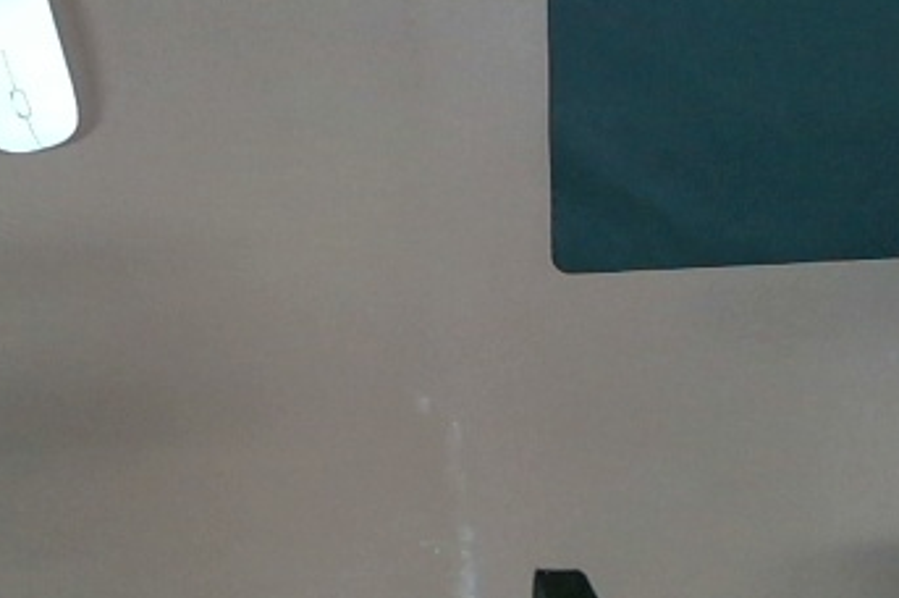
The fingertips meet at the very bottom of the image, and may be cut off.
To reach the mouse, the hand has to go left.
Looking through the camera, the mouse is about 544 mm away.
